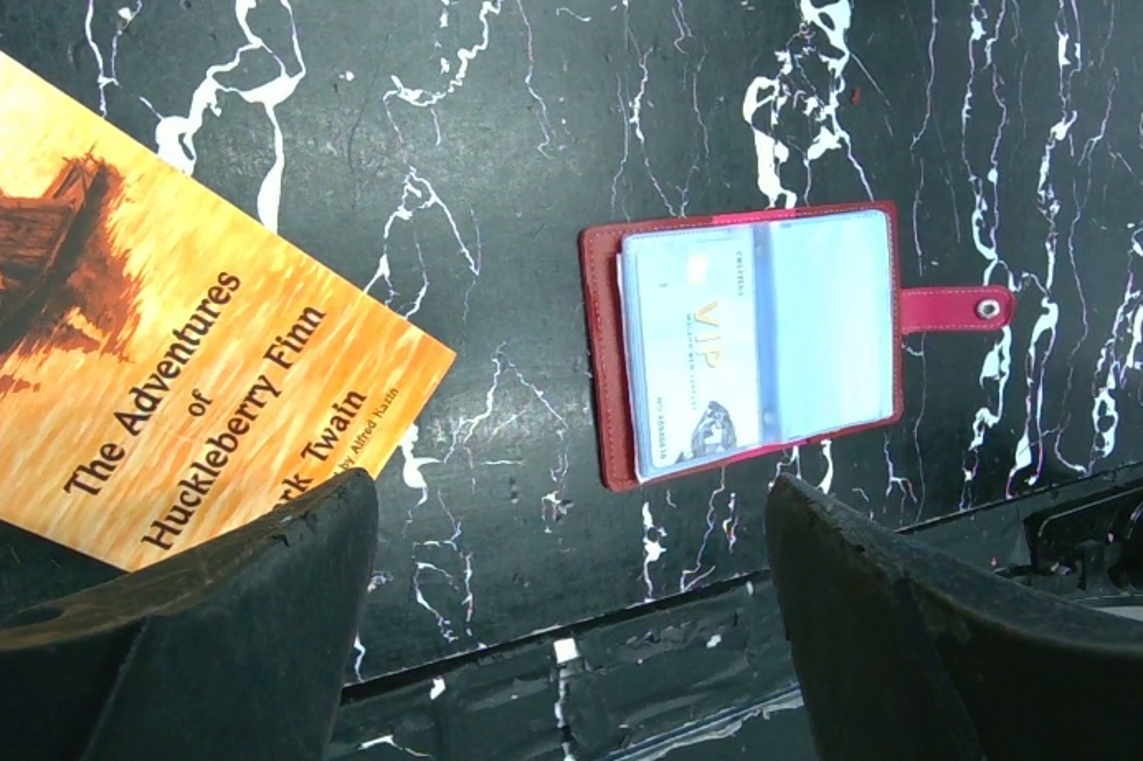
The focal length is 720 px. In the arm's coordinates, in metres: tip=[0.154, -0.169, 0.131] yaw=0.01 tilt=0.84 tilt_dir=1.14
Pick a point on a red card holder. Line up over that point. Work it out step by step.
Red card holder: pixel (970, 309)
Going straight down, the gripper lands at: (430, 412)
Offset right in the picture ≈ 0.255 m
Offset up in the picture ≈ 0.037 m
Picture right, in the arm's axes = (cos(yaw), sin(yaw)) = (cos(0.01), sin(0.01)) = (1.000, 0.010)
Picture up, in the arm's axes = (-sin(yaw), cos(yaw)) = (-0.010, 1.000)
Move = offset right × picture right + offset up × picture up = 0.255 × (1.000, 0.010) + 0.037 × (-0.010, 1.000) = (0.255, 0.040) m
Target = tip + move = (0.154, -0.169) + (0.255, 0.040) = (0.409, -0.129) m
Distance to move = √(0.255² + 0.040²) = 0.258 m
Lined up to begin with (within 0.02 m)? 0.258 ≥ 0.02, so no
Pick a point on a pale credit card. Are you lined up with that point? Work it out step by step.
Pale credit card: pixel (692, 264)
Going straight down, the gripper lands at: (430, 412)
Offset right in the picture ≈ 0.102 m
Offset up in the picture ≈ 0.054 m
Picture right, in the arm's axes = (cos(yaw), sin(yaw)) = (cos(0.01), sin(0.01)) = (1.000, 0.010)
Picture up, in the arm's axes = (-sin(yaw), cos(yaw)) = (-0.010, 1.000)
Move = offset right × picture right + offset up × picture up = 0.102 × (1.000, 0.010) + 0.054 × (-0.010, 1.000) = (0.101, 0.055) m
Target = tip + move = (0.154, -0.169) + (0.101, 0.055) = (0.255, -0.114) m
Distance to move = √(0.101² + 0.055²) = 0.115 m
Lined up (within 0.02 m)? 0.115 ≥ 0.02, so no
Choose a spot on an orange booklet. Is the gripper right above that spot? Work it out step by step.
Orange booklet: pixel (152, 372)
Going straight down, the gripper lands at: (430, 412)
Offset right in the picture ≈ -0.083 m
Offset up in the picture ≈ 0.020 m
Picture right, in the arm's axes = (cos(yaw), sin(yaw)) = (cos(0.01), sin(0.01)) = (1.000, 0.010)
Picture up, in the arm's axes = (-sin(yaw), cos(yaw)) = (-0.010, 1.000)
Move = offset right × picture right + offset up × picture up = -0.083 × (1.000, 0.010) + 0.020 × (-0.010, 1.000) = (-0.083, 0.019) m
Target = tip + move = (0.154, -0.169) + (-0.083, 0.019) = (0.071, -0.150) m
Distance to move = √((-0.083)² + 0.019²) = 0.085 m
Lined up (within 0.02 m)? 0.085 ≥ 0.02, so no
